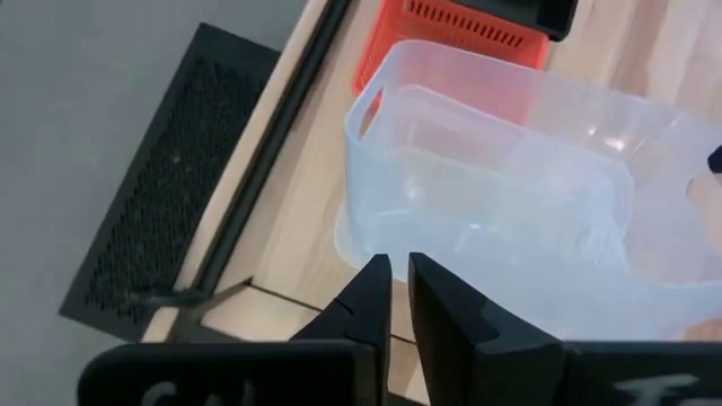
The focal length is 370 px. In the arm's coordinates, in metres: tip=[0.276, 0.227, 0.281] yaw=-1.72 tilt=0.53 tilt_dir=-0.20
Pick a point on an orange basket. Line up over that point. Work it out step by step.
Orange basket: at (434, 20)
Going straight down, the gripper lands at: (367, 272)
Offset right in the picture ≈ 0.067 m
Offset up in the picture ≈ 0.252 m
Picture right, in the arm's axes = (cos(yaw), sin(yaw)) = (cos(-1.72), sin(-1.72)) = (-0.149, -0.989)
Picture up, in the arm's axes = (-sin(yaw), cos(yaw)) = (0.989, -0.149)
Move = offset right × picture right + offset up × picture up = 0.067 × (-0.149, -0.989) + 0.252 × (0.989, -0.149) = (0.239, -0.104) m
Goal = tip + move = (0.276, 0.227) + (0.239, -0.104) = (0.515, 0.123) m
Length of the move = √(0.239² + (-0.104)²) = 0.261 m
Lined up to begin with (within 0.02 m)? 0.261 ≥ 0.02, so no
